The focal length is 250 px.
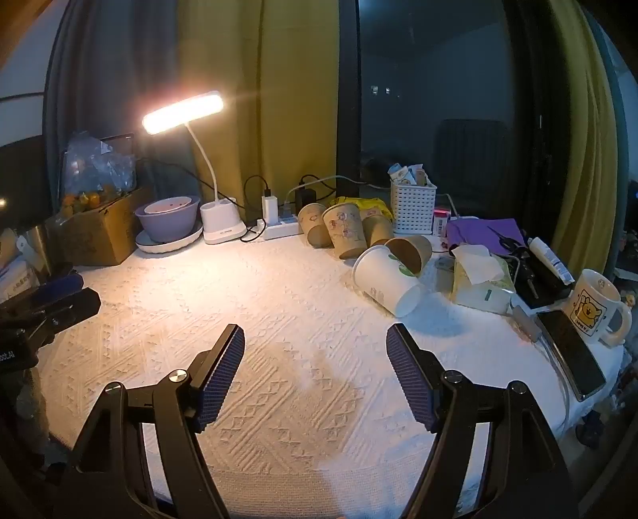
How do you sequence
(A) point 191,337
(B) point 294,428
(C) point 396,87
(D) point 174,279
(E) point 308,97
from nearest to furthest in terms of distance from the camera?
(B) point 294,428 → (A) point 191,337 → (D) point 174,279 → (E) point 308,97 → (C) point 396,87

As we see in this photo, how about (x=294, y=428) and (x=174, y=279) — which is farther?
(x=174, y=279)

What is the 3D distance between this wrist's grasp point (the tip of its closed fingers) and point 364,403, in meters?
0.13

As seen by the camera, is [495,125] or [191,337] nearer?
[191,337]

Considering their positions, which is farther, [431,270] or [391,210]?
[391,210]

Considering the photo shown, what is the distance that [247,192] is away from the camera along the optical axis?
1.893 ft

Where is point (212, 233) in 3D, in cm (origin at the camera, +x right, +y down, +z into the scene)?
(-23.5, -7.0, 52.6)

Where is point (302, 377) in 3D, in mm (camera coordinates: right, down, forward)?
(-13, 118, 236)

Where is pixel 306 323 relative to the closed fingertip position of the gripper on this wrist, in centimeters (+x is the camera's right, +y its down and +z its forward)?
(-1.2, 4.0, 17.9)

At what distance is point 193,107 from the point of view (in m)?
0.35

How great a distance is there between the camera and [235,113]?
1.558 feet

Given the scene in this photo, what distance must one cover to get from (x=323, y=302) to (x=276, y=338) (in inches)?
3.57

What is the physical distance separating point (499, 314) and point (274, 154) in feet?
1.85

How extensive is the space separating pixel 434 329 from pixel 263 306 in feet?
0.77

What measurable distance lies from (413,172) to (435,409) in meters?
0.56

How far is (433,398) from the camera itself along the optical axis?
0.213 ft

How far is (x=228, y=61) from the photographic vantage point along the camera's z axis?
1.362 feet

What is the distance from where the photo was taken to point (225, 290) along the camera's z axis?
36.8 cm

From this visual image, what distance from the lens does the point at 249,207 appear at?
1.947 ft

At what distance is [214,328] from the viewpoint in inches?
11.53

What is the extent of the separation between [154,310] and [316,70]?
24.87 inches

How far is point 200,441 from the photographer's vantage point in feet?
0.54

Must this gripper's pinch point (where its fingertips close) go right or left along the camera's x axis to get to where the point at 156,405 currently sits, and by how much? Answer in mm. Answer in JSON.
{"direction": "left", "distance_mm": 50}

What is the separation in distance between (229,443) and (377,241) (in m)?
0.37

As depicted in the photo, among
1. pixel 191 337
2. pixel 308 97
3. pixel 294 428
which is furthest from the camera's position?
pixel 308 97

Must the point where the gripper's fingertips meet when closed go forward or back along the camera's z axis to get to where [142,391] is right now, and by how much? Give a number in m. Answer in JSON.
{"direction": "back", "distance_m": 0.066}

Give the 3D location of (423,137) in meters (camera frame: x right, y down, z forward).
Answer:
(0.392, -0.457, 0.744)
